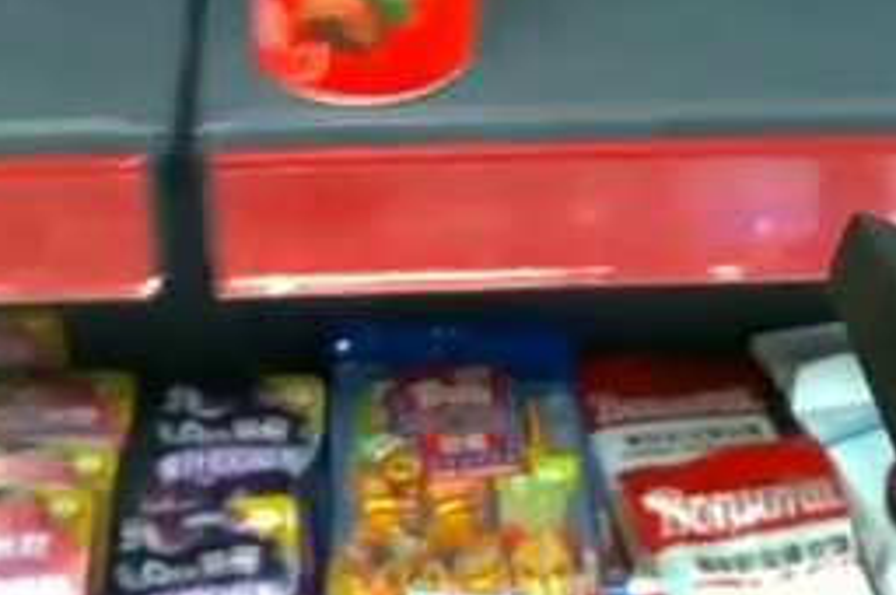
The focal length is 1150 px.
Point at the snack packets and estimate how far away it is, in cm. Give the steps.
Location: (474, 509)
Endpoints: (335, 495), (604, 506)
Size in pixels = √((604 - 335)² + (506 - 495)²) = 269 px
True size ≈ 16.2 cm
Depth = focal length × true size / size in pixels = 1150 × 16.2 / 269 = 69.3 cm
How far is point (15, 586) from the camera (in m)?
0.659
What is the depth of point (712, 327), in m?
0.803
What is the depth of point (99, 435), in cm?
74.1
